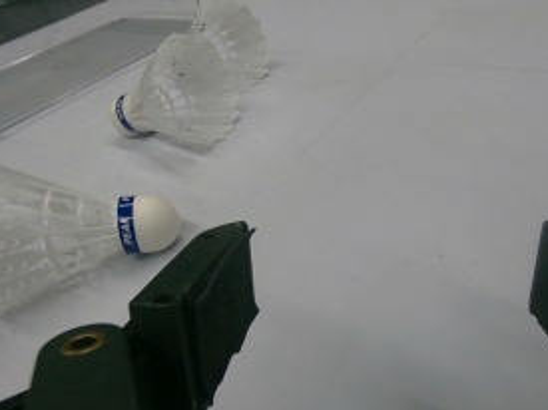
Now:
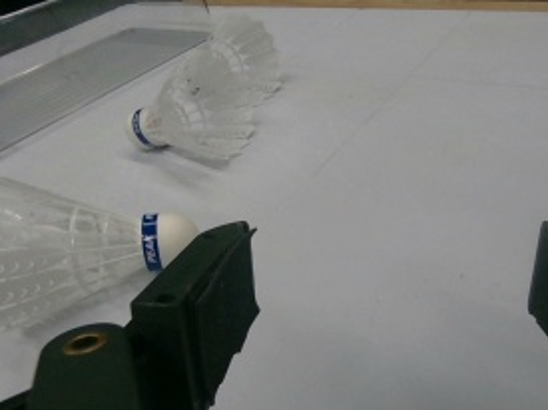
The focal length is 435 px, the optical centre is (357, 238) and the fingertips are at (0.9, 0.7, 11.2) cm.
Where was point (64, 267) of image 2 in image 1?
[37, 249]
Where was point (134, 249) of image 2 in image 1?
[110, 231]
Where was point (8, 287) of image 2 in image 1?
out of view
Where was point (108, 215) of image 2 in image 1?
[83, 197]
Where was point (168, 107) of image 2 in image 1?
[149, 92]
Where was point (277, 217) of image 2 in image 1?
[264, 204]
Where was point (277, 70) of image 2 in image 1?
[265, 57]
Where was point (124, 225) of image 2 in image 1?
[101, 207]
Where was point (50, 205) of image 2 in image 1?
[23, 186]
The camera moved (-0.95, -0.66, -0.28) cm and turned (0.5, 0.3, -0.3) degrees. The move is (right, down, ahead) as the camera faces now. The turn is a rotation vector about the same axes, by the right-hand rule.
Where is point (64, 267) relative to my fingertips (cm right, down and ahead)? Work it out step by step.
Match in image 1: (37, 249)
Lens distortion: small
Corrected for the turn = (37, 249) rotated by (-0.5, -0.3, 0.3) degrees = (33, 251)
Parallax in x = 33 - 64 = -31 px
Pixels from centre = 33 - 357 = -324 px
Depth = (focal length * move right - pixels from centre * move ahead) / parallax = (435 * (-0.95) - (-324) * (-0.28)) / (-31) = (-413.25 - 90.72) / (-31) = -503.97 / (-31) = 16.3 cm
Right of the camera = (x - centre x) * depth / focal length = (64 - 357) * 16.3 / 435 = -11.0 cm
Down from the camera = (y - centre y) * depth / focal length = (267 - 238) * 16.3 / 435 = 1.1 cm
From the fingertips = (right, down, depth) - fingertips = (-11.0, 1.1, 16.3) - (0.9, 0.7, 11.2) = (-11.9, 0.4, 5.1) cm
Would the fingertips close on that exact spot? no
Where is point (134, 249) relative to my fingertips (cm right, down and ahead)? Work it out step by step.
Match in image 1: (110, 231)
Lens distortion: small
Corrected for the turn = (110, 231) rotated by (-0.5, -0.3, 0.3) degrees = (107, 233)
Parallax in x = 107 - 134 = -27 px
Pixels from centre = 107 - 357 = -250 px
Depth = (focal length * move right - pixels from centre * move ahead) / parallax = (435 * (-0.95) - (-250) * (-0.28)) / (-27) = (-413.25 - 70) / (-27) = -483.25 / (-27) = 17.9 cm
Right of the camera = (x - centre x) * depth / focal length = (134 - 357) * 17.9 / 435 = -9.2 cm
Down from the camera = (y - centre y) * depth / focal length = (249 - 238) * 17.9 / 435 = 0.5 cm
From the fingertips = (right, down, depth) - fingertips = (-9.2, 0.5, 17.9) - (0.9, 0.7, 11.2) = (-10.1, -0.2, 6.7) cm
Would the fingertips close on that exact spot? no
